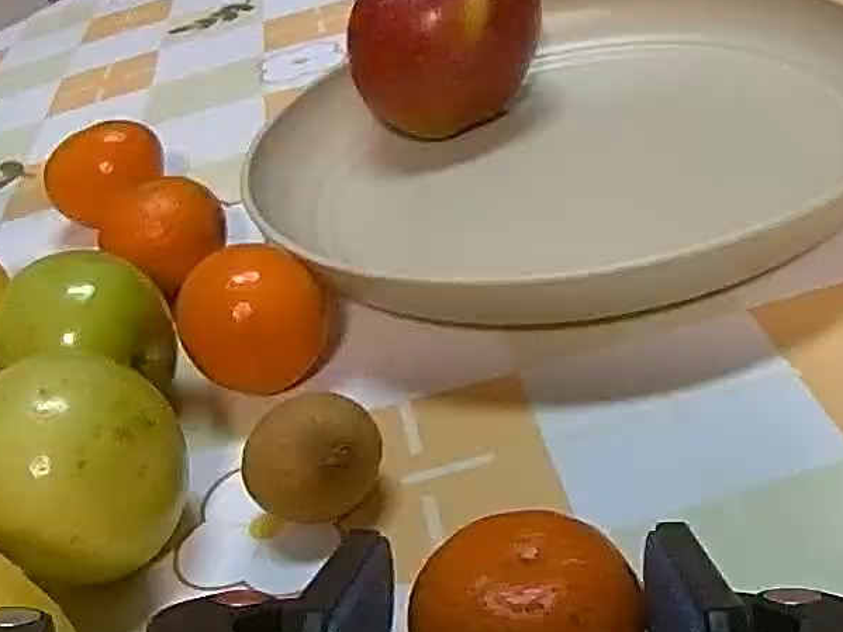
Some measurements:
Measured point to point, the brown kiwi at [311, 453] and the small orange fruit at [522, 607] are 8.1 centimetres apart.
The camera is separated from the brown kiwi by 19.7 centimetres.
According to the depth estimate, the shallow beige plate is 30.9 centimetres from the camera.
